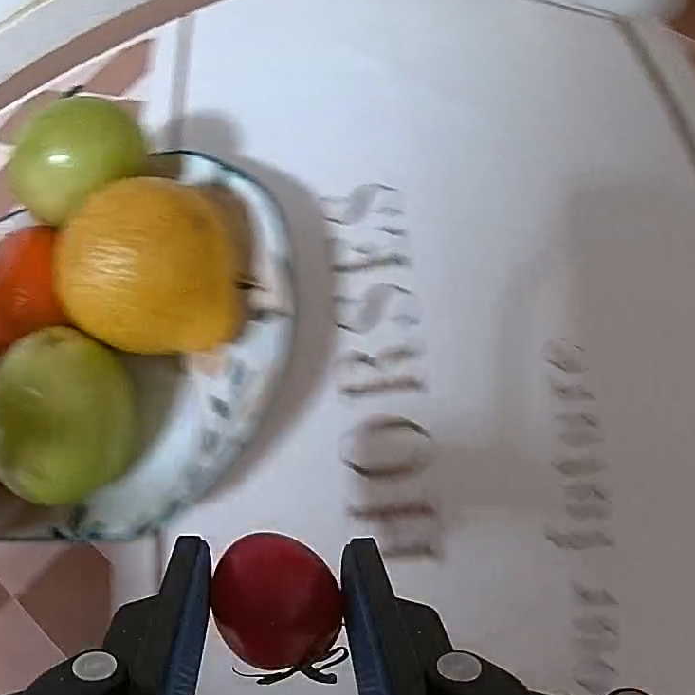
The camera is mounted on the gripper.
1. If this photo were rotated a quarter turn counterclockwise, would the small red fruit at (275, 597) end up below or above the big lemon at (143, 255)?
Above.
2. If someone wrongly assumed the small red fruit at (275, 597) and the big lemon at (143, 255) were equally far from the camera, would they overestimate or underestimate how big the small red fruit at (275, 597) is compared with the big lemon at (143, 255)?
Overestimate.
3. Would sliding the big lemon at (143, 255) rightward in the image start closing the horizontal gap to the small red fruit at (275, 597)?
Yes.
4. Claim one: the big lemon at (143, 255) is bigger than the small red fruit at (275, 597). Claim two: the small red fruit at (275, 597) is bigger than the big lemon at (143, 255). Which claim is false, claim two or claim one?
Claim two.
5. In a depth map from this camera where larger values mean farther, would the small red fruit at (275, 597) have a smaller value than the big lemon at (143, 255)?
Yes.
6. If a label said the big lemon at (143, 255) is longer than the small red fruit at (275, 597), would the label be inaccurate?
No.
